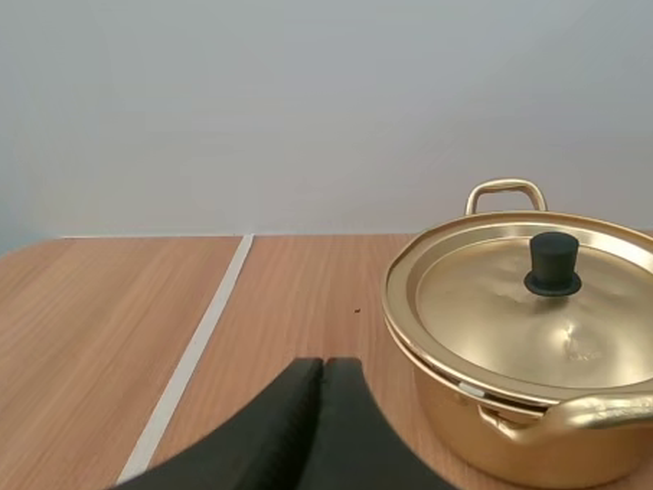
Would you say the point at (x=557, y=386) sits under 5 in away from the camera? no
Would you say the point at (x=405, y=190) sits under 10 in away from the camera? no
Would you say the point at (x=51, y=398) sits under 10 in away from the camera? no
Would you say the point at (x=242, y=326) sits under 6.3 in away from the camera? no
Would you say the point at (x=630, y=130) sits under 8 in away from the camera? no
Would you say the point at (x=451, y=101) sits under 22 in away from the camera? yes
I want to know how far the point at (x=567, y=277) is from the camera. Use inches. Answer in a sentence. That's 10.1 in.
